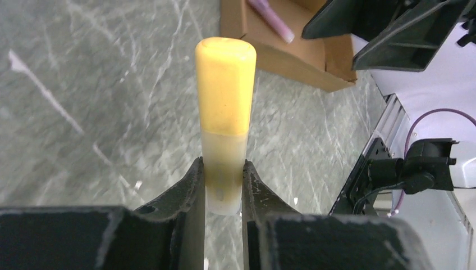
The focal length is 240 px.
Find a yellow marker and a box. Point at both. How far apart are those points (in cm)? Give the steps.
Yellow marker: at (225, 55), depth ≈ 9.3 cm
Box: at (291, 57), depth ≈ 37.4 cm
Gap across the image ≈ 12.7 cm
Depth gap = 37.4 − 9.3 = 28.1 cm
Distance = √(gap across the image² + depth gap²) = √(12.7² + 28.1²) = 30.8 cm
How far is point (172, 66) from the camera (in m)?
0.318
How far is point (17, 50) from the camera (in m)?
0.233
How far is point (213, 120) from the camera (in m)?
0.111
